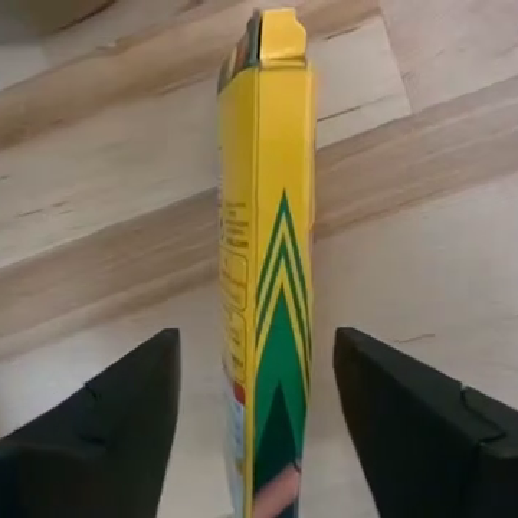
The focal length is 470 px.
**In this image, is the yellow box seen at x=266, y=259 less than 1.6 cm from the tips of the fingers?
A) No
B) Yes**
A

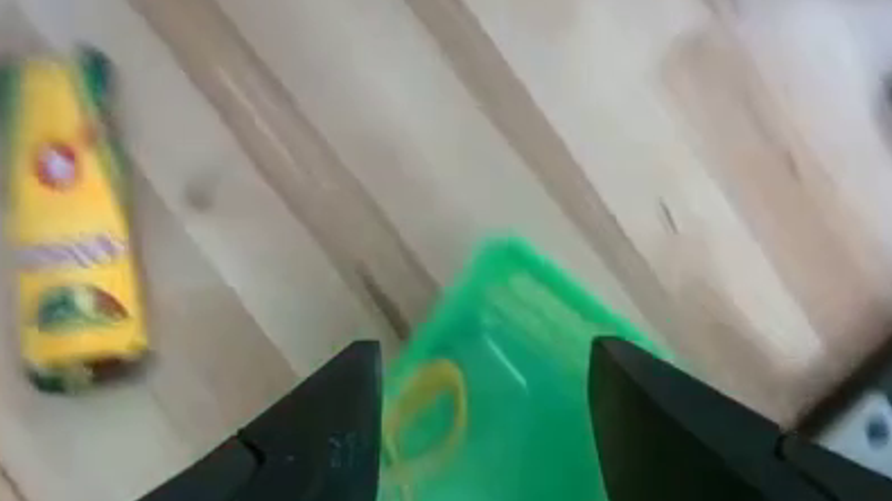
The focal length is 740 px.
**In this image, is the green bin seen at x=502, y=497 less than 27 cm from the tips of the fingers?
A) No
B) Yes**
B

